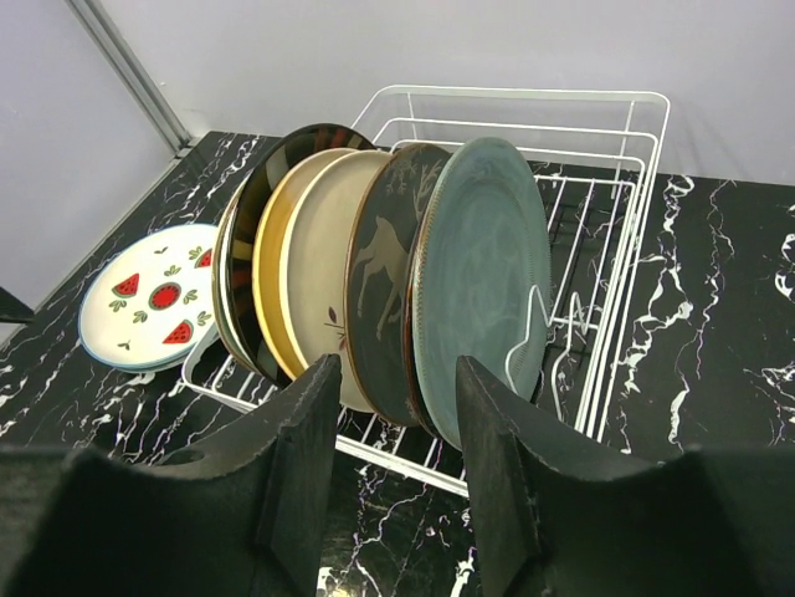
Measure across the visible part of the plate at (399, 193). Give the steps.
Real size ≈ 17.8 cm
Edges: (374, 408), (406, 146)
Size in pixels = √((406 − 374)² + (408 − 146)²) = 264 px
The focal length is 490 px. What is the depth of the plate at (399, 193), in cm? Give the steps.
Distance = focal length × real size / size in pixels = 490 × 17.8 / 264 = 33.0 cm
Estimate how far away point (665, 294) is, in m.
0.46
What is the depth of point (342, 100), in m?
0.66
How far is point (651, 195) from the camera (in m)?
0.49
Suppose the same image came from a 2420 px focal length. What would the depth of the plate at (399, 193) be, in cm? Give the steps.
Distance = focal length × real size / size in pixels = 2420 × 17.8 / 264 = 163.2 cm
